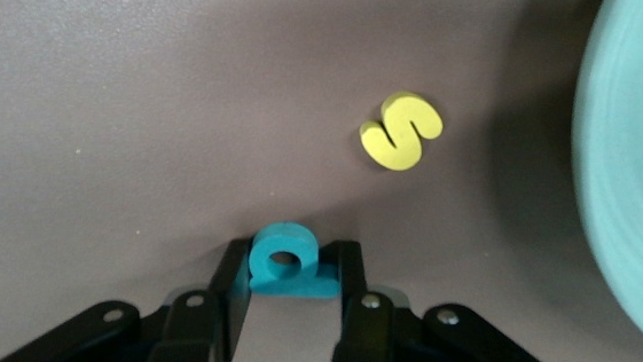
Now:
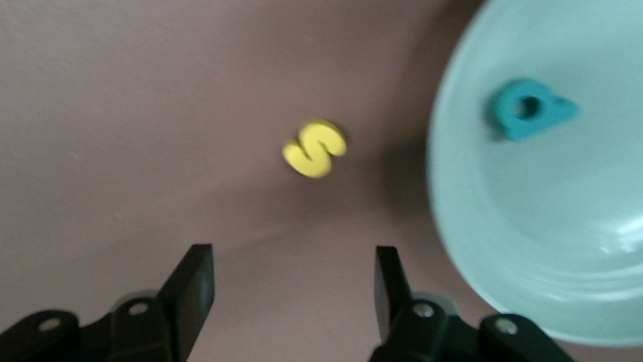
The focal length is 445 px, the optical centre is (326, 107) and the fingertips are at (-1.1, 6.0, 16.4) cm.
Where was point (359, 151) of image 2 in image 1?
[459, 129]
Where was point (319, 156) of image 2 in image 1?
[407, 141]
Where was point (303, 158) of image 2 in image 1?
[387, 145]
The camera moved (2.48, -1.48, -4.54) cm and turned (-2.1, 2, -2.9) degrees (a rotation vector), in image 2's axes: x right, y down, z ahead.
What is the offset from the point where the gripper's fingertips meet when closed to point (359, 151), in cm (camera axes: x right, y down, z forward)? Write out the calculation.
Same point in image 1: (459, 129)
Lens distortion: small
Without the rotation = (459, 129) rotated by (2.1, -2, 2.9) degrees = (441, 119)
Disparity in x = 441 − 359 = 82 px
Pixels from centre = 441 − 326 = 115 px
Depth = (focal length × move right − pixels from centre × move ahead) ÷ disparity = (445 × 2.48 − 115 × (-4.54)) ÷ 82 = (1103.6 − (-522.1)) ÷ 82 = 1625.7 ÷ 82 = 19.8 cm
Right of the camera = (x − centre x) × depth ÷ focal length = (359 − 326) × 19.8 ÷ 445 = 1.5 cm
Down from the camera = (y − centre y) × depth ÷ focal length = (151 − 107) × 19.8 ÷ 445 = 2.0 cm
From the fingertips = (right, down, depth) − fingertips = (1.5, 2.0, 19.8) − (-1.1, 6.0, 16.4) = (2.6, -4.0, 3.4) cm
Between the fingers? no
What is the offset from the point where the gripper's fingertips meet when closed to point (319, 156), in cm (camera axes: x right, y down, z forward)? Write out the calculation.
Same point in image 1: (407, 141)
Lens distortion: small
Without the rotation = (407, 141) rotated by (2.1, -2, 2.9) degrees = (389, 128)
Disparity in x = 389 − 319 = 70 px
Pixels from centre = 389 − 326 = 63 px
Depth = (focal length × move right − pixels from centre × move ahead) ÷ disparity = (445 × 2.48 − 63 × (-4.54)) ÷ 70 = (1103.6 − (-286.02)) ÷ 70 = 1389.62 ÷ 70 = 19.9 cm
Right of the camera = (x − centre x) × depth ÷ focal length = (319 − 326) × 19.9 ÷ 445 = -0.3 cm
Down from the camera = (y − centre y) × depth ÷ focal length = (156 − 107) × 19.9 ÷ 445 = 2.2 cm
From the fingertips = (right, down, depth) − fingertips = (-0.3, 2.2, 19.9) − (-1.1, 6.0, 16.4) = (0.8, -3.8, 3.5) cm
Between the fingers? no
